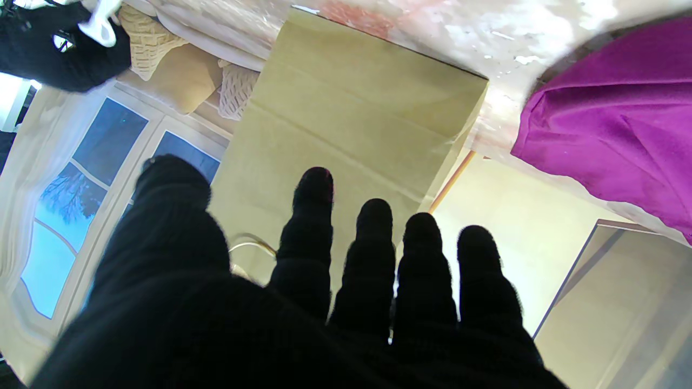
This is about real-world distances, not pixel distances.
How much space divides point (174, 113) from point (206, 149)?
144 millimetres

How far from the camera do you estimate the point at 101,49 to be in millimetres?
327

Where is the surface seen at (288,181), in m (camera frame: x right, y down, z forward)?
(-0.059, -0.009, 0.292)

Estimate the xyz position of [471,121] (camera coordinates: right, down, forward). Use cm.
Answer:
(10.9, -6.1, 26.4)

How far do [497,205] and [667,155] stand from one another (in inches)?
17.72

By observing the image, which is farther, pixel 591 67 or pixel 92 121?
pixel 92 121

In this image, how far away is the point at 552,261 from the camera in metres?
0.582

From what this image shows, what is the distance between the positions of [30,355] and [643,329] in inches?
53.10

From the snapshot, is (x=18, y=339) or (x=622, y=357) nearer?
(x=622, y=357)

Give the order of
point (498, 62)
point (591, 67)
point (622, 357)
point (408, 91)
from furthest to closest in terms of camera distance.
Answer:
point (622, 357) → point (408, 91) → point (498, 62) → point (591, 67)

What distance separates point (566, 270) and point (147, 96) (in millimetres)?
1090

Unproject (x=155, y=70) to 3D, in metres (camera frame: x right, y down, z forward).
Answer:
(-0.540, -0.336, 0.820)

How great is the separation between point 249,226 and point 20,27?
0.289 metres

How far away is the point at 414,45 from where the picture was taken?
25.4 centimetres

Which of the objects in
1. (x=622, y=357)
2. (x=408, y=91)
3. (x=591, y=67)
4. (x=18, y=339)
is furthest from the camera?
(x=18, y=339)

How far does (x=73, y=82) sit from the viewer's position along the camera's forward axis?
12.75 inches

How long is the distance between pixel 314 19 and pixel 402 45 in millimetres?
96

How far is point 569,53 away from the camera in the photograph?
0.164 m

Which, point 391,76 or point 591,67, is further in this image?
point 391,76

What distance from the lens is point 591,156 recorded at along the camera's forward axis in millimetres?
293

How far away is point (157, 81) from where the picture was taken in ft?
2.663

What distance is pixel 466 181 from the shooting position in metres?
0.647

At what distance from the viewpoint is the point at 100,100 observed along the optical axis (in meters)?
0.823
